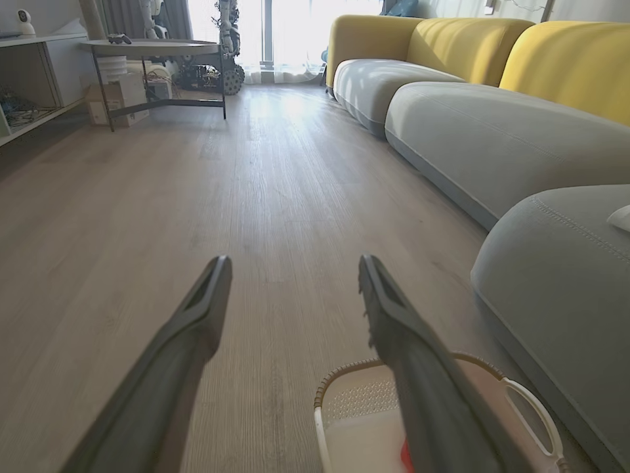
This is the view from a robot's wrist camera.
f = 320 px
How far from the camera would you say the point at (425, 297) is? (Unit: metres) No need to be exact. 0.82
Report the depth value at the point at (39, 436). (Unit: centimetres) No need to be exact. 51
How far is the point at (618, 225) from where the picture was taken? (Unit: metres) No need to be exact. 0.47
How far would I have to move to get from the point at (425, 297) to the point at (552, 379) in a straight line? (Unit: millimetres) 328
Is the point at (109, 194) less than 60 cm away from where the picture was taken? no
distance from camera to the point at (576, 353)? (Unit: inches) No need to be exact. 19
